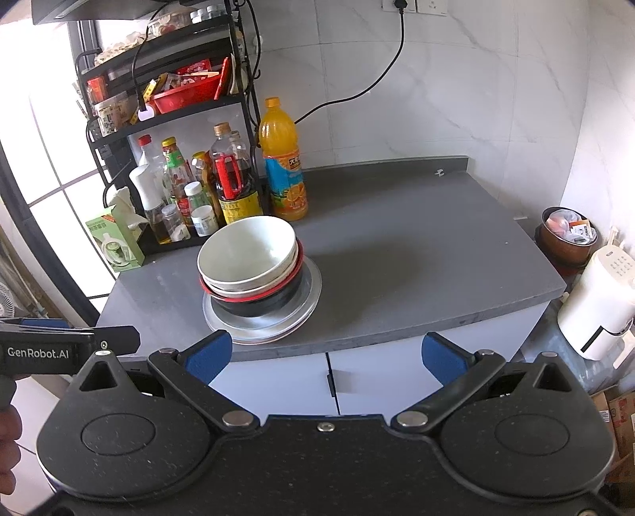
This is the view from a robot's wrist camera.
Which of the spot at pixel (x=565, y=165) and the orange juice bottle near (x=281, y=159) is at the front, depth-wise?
the orange juice bottle near (x=281, y=159)

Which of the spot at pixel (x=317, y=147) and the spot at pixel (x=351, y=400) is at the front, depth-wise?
the spot at pixel (x=351, y=400)

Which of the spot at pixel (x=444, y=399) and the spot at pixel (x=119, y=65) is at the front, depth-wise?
the spot at pixel (x=444, y=399)

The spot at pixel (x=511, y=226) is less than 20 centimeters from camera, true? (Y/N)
N

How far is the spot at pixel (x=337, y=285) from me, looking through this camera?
53.7 centimeters

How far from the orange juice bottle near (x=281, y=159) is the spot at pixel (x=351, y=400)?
57.8 centimeters

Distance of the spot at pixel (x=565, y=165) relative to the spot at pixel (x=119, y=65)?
154.4 centimeters

